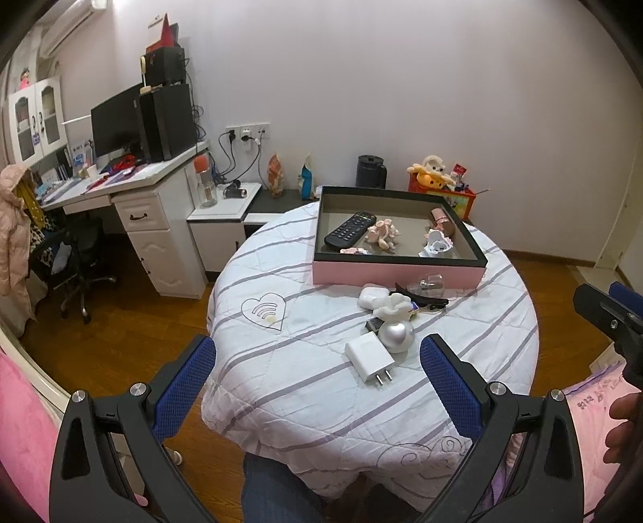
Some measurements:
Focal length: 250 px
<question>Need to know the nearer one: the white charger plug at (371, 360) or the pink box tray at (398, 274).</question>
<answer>Depth-wise, of the white charger plug at (371, 360) and the pink box tray at (398, 274), the nearer is the white charger plug.</answer>
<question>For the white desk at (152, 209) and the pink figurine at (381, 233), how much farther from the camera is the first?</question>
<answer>Depth-wise, the white desk at (152, 209) exceeds the pink figurine at (381, 233) by 478 mm.</answer>
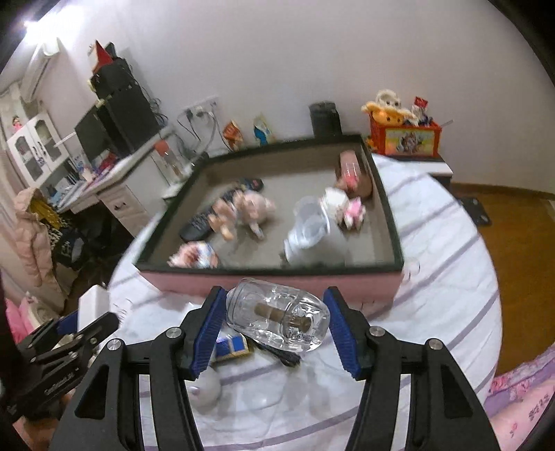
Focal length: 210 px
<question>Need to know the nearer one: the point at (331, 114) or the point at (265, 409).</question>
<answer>Depth-wise, of the point at (331, 114) and the point at (265, 409), the nearer is the point at (265, 409).</answer>
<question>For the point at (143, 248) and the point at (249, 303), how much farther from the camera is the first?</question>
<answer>Depth-wise, the point at (143, 248) exceeds the point at (249, 303) by 125 mm.</answer>
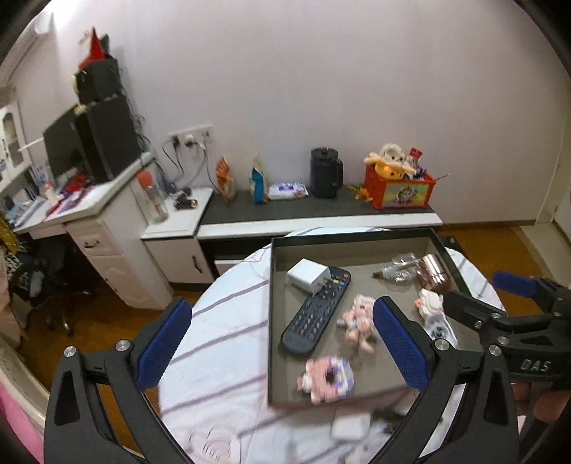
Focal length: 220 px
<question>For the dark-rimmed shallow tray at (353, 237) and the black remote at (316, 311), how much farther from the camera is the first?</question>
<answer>Depth-wise, the dark-rimmed shallow tray at (353, 237) exceeds the black remote at (316, 311) by 58 mm.</answer>
